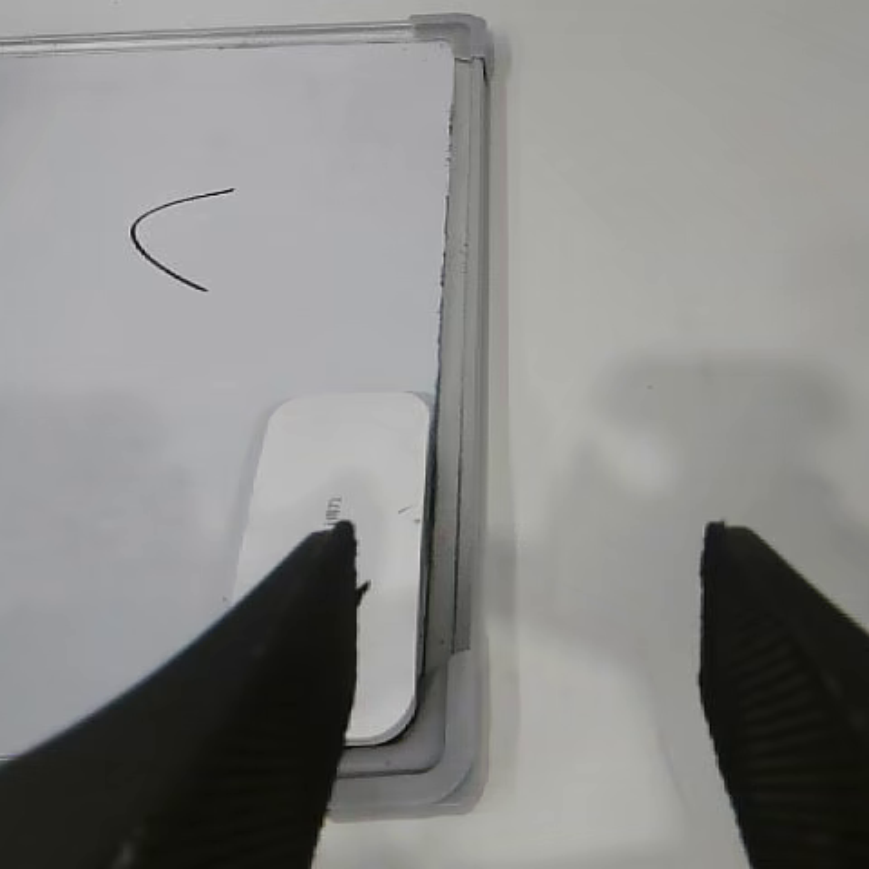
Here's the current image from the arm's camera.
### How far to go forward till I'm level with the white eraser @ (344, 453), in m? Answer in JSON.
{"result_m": 0.191}

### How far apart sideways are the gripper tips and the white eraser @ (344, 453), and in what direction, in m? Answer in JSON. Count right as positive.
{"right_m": -0.063}

